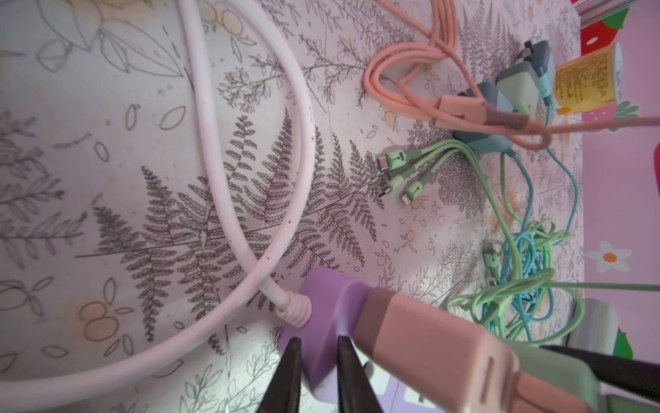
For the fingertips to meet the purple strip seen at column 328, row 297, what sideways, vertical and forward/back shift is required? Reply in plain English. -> To get to the purple strip seen at column 328, row 297: 0.5 cm to the right, 1.4 cm up and 1.4 cm forward.
